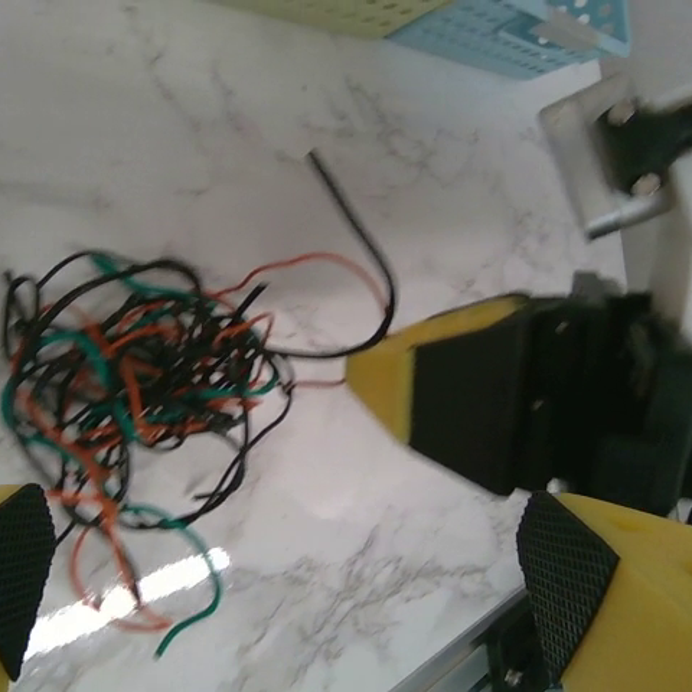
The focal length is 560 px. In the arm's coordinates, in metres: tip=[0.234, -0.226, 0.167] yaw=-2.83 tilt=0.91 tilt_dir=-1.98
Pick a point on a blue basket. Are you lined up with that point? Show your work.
Blue basket: pixel (522, 39)
Going straight down, the gripper lands at: (25, 460)
Error right in the image ≈ 0.286 m
Error up in the image ≈ 0.277 m
Image right, in the arm's axes = (cos(yaw), sin(yaw)) = (cos(-2.83), sin(-2.83)) = (-0.952, -0.307)
Image up, in the arm's axes = (-sin(yaw), cos(yaw)) = (0.307, -0.952)
Move = error right × image right + error up × image up = 0.286 × (-0.952, -0.307) + 0.277 × (0.307, -0.952) = (-0.187, -0.352) m
Target = tip + move = (0.234, -0.226) + (-0.187, -0.352) = (0.047, -0.578) m
Length of the move = √((-0.187)² + (-0.352)²) = 0.399 m
Lined up (within 0.02 m)? 0.399 ≥ 0.02, so no
